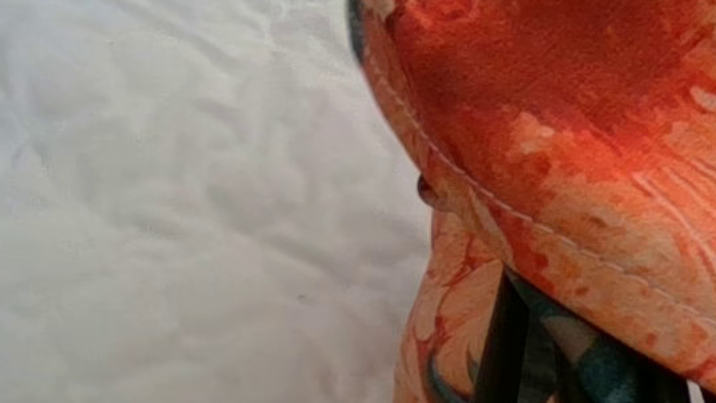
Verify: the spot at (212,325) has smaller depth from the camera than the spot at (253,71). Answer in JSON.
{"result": true}

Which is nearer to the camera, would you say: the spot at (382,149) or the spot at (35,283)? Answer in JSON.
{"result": "spot at (35,283)"}

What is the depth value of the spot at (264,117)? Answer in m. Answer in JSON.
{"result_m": 0.640}

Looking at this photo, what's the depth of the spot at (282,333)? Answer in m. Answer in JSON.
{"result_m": 0.532}

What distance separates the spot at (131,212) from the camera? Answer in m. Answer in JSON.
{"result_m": 0.569}

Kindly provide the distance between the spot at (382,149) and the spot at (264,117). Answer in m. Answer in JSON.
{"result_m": 0.085}

